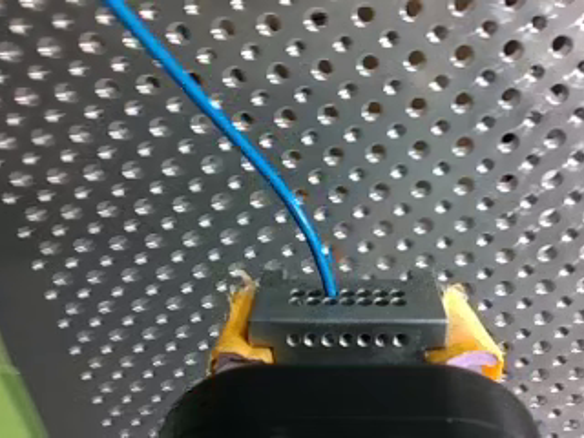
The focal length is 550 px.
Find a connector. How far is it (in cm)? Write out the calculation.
Position in the image: (347, 316)
Edges: (249, 318), (446, 318)
Apparent size = 446 - 249 = 197 px
Actual size ≈ 4.3 cm
Depth = focal length · actual size / apparent size = 550 · 4.3 / 197 = 12.0 cm
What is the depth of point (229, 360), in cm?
12.1
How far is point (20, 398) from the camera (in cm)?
35.6
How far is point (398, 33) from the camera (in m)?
0.232
